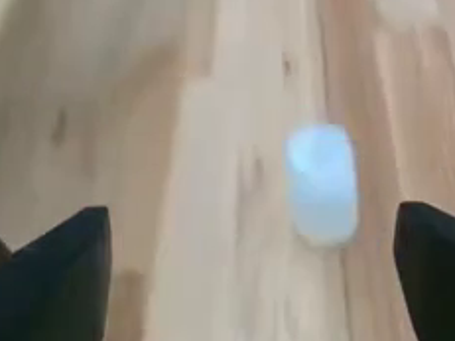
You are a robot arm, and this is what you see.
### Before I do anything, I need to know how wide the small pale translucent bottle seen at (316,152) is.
about 0.030m

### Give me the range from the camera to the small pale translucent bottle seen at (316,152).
about 0.289m

